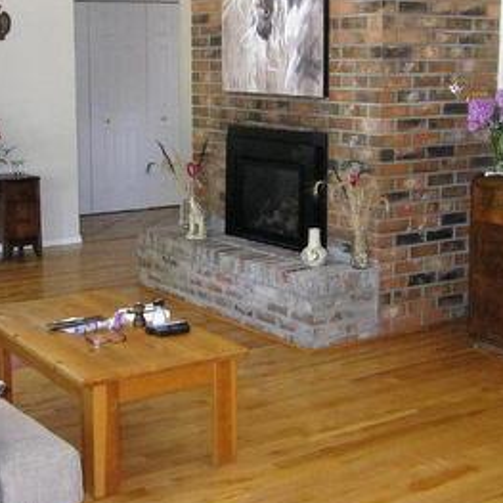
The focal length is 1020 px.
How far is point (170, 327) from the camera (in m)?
3.52
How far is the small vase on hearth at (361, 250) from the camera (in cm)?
485.9
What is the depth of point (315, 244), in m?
4.90
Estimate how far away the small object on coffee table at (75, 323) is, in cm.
363.7
